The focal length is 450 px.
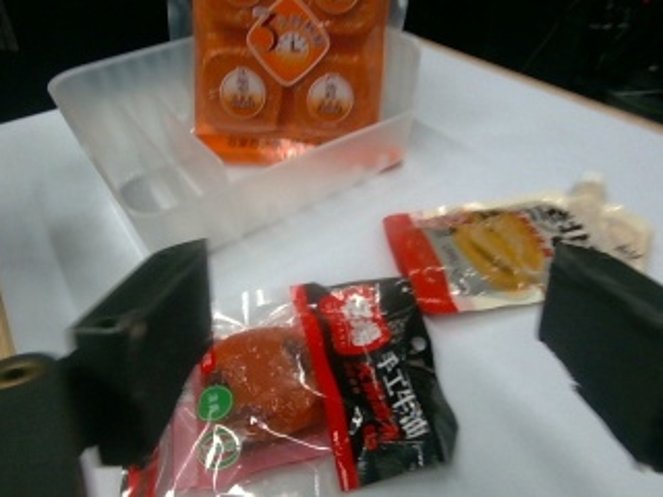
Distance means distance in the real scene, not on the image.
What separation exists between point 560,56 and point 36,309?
1589 millimetres

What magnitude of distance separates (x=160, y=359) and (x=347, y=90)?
0.311 meters

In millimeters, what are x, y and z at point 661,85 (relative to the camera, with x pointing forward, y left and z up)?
(1652, -1221, 602)

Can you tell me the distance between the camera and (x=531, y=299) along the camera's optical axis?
255 millimetres

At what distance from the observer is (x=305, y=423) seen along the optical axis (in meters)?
0.199

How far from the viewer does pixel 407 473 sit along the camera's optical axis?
19.1cm

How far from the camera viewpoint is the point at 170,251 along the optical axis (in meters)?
0.090

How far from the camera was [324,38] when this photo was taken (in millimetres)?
333

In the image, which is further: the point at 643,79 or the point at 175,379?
the point at 643,79

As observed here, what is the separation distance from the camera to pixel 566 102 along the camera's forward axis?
0.437 meters

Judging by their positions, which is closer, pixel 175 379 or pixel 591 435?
pixel 175 379

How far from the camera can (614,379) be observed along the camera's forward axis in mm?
73

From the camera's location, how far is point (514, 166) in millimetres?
363

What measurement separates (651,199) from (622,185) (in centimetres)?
2.2

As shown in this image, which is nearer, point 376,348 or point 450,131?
point 376,348

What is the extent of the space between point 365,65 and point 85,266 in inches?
9.78

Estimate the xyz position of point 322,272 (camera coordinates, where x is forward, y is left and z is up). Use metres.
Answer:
(0.288, 0.006, -0.015)
